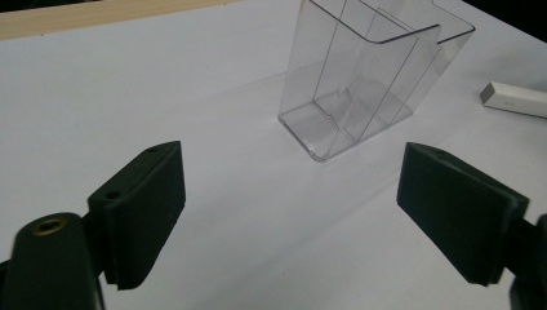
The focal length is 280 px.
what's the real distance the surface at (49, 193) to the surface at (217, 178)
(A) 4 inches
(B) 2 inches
A
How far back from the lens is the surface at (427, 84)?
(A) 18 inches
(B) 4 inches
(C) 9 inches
C
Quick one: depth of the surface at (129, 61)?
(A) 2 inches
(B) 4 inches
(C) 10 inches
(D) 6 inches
C
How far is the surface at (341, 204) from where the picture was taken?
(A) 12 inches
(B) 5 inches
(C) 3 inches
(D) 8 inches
D
